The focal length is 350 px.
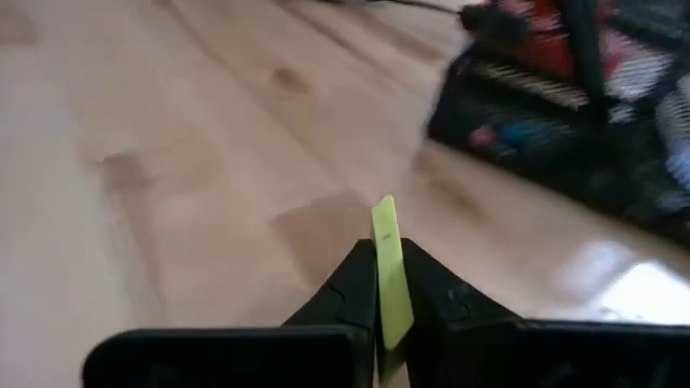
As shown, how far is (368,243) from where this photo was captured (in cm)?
10.4

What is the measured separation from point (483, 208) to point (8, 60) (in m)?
0.261

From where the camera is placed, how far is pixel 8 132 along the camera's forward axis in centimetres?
14.6

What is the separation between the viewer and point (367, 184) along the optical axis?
0.504 ft

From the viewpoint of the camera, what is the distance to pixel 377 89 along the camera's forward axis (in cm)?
22.8

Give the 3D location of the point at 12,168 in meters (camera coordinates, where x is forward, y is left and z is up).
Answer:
(0.131, 0.129, 0.010)

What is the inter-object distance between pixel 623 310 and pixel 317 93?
180mm

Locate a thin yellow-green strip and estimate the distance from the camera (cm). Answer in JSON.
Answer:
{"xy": [387, 268], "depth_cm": 8.7}

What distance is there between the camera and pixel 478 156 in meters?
0.183

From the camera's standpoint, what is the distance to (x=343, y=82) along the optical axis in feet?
0.750

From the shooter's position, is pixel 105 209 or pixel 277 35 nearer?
pixel 105 209

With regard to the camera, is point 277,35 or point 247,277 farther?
point 277,35

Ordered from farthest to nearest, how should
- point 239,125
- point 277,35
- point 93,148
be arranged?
point 277,35 → point 239,125 → point 93,148

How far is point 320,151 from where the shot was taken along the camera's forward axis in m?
0.167

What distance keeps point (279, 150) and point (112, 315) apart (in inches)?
3.62

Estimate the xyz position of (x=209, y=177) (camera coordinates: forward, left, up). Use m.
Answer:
(0.143, 0.058, 0.007)

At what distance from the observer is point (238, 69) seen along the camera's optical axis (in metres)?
0.221

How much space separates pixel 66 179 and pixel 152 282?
0.063 metres
